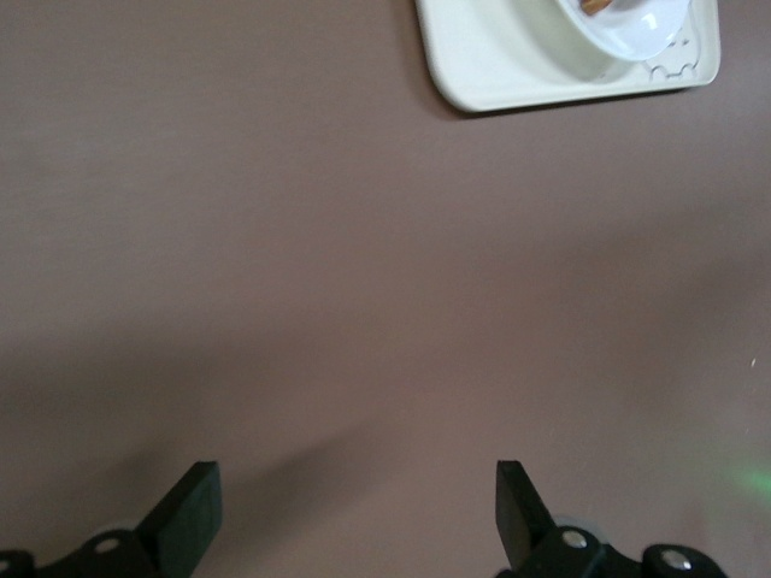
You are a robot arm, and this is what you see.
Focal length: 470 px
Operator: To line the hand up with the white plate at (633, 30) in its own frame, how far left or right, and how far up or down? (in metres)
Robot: Right by 0.212 metres / up by 0.261 metres.
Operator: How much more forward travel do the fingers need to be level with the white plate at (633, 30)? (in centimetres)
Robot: Approximately 24.3 centimetres.
